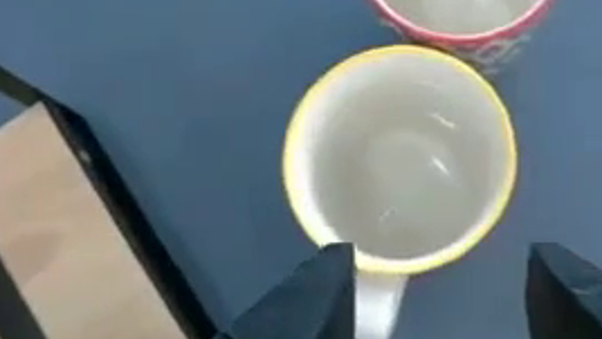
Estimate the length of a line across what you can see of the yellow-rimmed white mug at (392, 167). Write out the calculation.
True span ~ 8.6 cm
Edges: (321, 245), (478, 75)
Span in pixels = sqrt((478 - 321)**2 + (245 - 75)**2) = 231 px
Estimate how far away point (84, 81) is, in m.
0.40
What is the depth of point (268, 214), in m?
0.38
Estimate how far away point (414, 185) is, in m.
0.36
